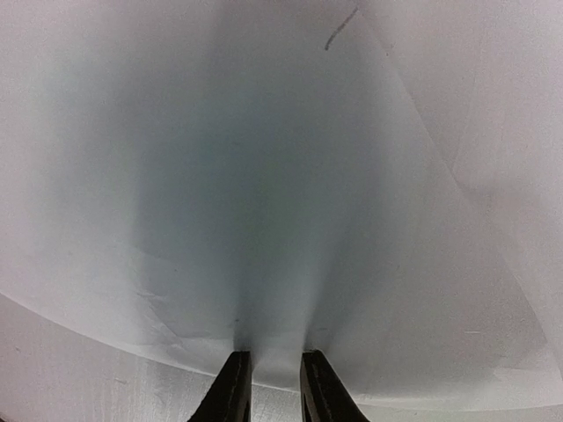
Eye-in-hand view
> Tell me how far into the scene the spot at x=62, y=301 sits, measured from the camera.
0.093 meters
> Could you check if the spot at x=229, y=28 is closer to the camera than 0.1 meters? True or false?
true
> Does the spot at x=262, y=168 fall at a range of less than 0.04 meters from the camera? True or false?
false
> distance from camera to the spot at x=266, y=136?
0.083 meters
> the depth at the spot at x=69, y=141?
0.083 meters
